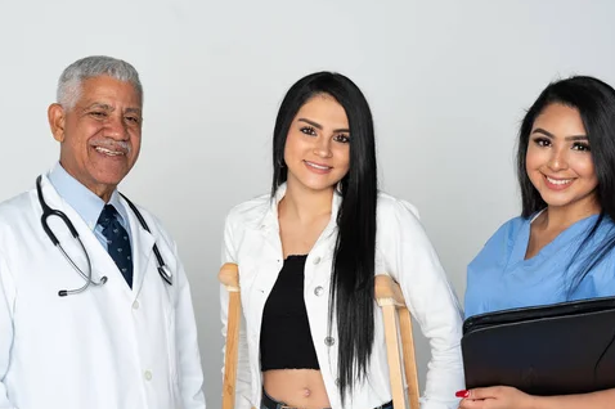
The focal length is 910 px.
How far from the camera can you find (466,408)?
2.68 m

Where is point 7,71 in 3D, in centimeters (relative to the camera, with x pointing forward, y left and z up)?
(472, 156, 69)

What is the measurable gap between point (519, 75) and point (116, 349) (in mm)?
2993

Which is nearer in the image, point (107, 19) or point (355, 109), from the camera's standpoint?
point (355, 109)

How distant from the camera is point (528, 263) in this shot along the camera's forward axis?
2.94 m

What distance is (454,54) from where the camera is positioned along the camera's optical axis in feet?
16.2

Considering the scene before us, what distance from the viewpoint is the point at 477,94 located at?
16.2 ft

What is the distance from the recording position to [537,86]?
16.4 ft

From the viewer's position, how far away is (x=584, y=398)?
2.64m

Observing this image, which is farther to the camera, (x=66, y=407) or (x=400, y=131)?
(x=400, y=131)

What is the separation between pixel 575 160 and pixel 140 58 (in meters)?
2.73

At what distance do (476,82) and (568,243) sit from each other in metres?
2.23

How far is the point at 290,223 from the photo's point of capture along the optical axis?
3268 mm

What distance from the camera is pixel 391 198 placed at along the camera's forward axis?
316 centimetres

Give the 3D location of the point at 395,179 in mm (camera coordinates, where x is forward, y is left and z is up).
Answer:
(4941, -478, 136)

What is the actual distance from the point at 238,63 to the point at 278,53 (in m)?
0.22

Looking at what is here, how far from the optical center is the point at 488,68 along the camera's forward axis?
4937 millimetres

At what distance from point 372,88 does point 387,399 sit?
2.30 m

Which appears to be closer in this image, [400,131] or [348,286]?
[348,286]

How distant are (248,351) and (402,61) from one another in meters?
2.28

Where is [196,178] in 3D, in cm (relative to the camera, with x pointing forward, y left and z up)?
(491, 60, 14)
